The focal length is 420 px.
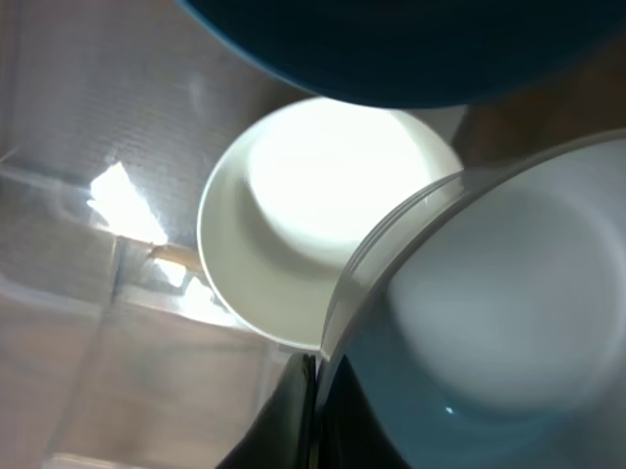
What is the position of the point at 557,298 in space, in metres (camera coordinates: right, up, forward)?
(0.080, -0.021, 0.138)

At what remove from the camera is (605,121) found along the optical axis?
227 millimetres

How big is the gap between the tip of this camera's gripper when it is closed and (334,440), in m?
0.037

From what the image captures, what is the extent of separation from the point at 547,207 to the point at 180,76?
0.168 metres

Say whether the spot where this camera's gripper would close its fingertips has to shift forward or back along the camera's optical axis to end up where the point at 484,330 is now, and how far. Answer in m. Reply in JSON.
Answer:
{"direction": "forward", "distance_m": 0.046}

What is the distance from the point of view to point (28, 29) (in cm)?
18.8

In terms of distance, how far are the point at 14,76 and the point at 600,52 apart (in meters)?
0.286

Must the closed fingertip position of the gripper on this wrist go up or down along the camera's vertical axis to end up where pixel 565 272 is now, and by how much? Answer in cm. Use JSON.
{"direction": "up", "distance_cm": 2.2}

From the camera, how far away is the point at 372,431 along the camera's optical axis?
0.060 meters

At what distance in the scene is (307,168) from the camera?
21.6 centimetres

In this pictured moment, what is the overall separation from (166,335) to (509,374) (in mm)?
205

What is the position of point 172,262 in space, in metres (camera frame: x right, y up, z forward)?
(-0.082, -0.016, 0.246)

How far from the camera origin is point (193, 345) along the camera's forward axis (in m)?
0.275

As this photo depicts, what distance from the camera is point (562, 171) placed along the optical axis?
0.407 ft

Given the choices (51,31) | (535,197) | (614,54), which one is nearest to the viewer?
(535,197)

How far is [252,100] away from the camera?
0.686ft

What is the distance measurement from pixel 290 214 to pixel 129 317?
0.407 ft

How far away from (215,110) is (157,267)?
0.325ft

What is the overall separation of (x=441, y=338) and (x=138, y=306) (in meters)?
0.190

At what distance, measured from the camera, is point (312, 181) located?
0.719 feet

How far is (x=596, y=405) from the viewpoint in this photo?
0.464ft

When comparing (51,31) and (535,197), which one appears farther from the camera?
(51,31)

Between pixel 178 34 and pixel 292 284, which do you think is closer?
pixel 178 34

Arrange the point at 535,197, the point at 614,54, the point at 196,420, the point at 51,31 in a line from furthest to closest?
the point at 196,420 > the point at 614,54 > the point at 51,31 > the point at 535,197

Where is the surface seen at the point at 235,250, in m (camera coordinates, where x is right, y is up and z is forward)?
(-0.039, -0.008, 0.214)

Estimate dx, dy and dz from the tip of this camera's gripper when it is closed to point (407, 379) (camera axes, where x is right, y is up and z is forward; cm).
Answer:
(3.1, -1.3, 4.4)
